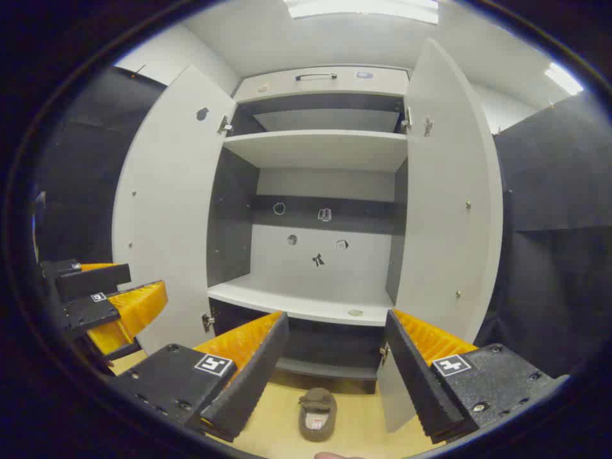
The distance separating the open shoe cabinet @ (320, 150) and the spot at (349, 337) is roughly 0.67 m.
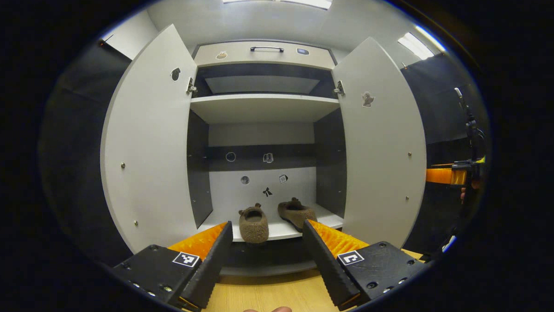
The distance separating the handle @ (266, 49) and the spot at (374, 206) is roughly 0.64 m.
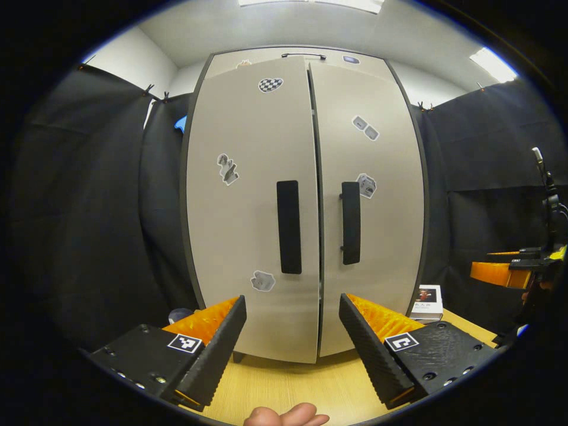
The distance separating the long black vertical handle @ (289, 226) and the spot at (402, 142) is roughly 0.28 m.
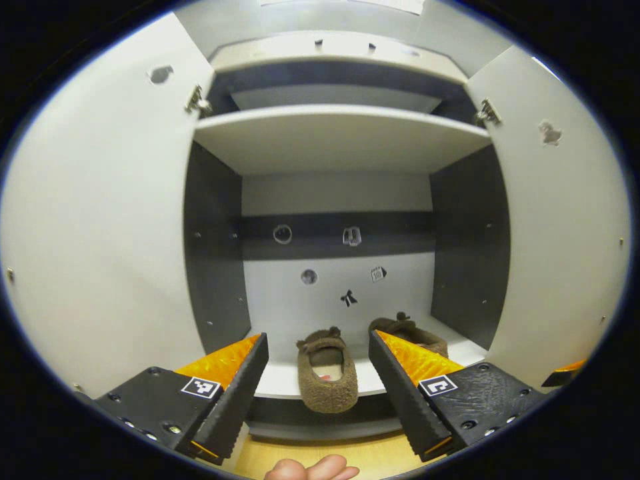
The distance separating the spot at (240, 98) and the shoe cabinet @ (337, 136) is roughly 0.26 m.
